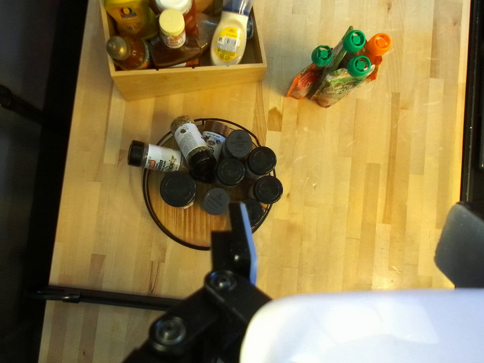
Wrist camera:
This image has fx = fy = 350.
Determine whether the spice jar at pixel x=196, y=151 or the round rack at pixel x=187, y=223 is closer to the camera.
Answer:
spice jar
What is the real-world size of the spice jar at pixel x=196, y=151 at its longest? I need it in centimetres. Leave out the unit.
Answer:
13.1
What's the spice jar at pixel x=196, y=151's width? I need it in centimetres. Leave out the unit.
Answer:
4.2
